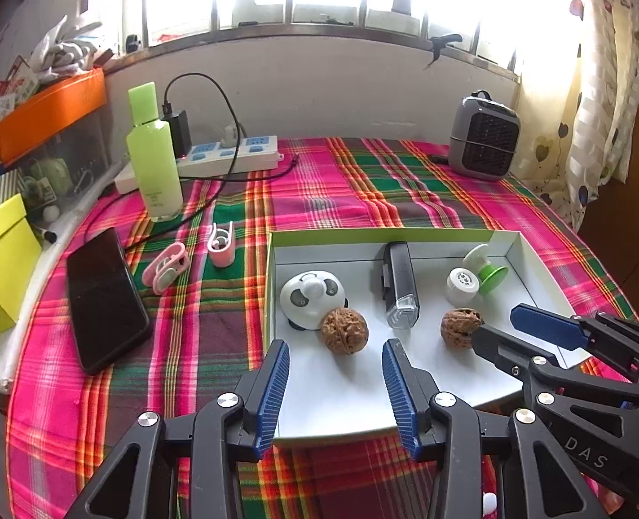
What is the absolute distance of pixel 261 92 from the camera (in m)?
0.452

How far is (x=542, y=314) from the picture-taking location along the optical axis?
5.07 inches

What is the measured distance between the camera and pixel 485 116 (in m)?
0.315

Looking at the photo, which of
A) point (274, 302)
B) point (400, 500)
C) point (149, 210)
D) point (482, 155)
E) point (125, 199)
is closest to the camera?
point (400, 500)

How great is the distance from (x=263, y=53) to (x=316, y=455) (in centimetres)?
57.3

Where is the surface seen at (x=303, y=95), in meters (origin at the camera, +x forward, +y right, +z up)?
(0.473, -0.034, 0.320)

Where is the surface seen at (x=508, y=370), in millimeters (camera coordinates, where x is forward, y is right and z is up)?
(106, 94, -54)

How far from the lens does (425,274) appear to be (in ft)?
0.742

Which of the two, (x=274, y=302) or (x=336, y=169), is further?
(x=336, y=169)

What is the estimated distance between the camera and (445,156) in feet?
1.385

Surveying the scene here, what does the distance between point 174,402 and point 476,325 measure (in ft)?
0.672

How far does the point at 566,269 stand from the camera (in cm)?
24.3

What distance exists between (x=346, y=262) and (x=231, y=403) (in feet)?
0.561

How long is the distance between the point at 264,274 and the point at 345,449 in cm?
14.6

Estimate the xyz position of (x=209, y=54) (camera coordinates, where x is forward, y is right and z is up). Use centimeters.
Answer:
(37.8, -20.8, 38.0)

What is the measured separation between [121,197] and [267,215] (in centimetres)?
25.3

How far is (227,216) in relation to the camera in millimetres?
279

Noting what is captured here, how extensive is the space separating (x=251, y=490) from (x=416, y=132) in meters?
0.665

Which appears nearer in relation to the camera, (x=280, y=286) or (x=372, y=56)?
(x=280, y=286)

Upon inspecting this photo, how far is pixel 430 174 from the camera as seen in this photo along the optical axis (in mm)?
383

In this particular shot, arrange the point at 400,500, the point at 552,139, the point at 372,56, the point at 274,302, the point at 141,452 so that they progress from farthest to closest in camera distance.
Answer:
the point at 552,139, the point at 372,56, the point at 274,302, the point at 400,500, the point at 141,452

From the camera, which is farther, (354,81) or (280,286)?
(354,81)

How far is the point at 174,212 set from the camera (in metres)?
0.279
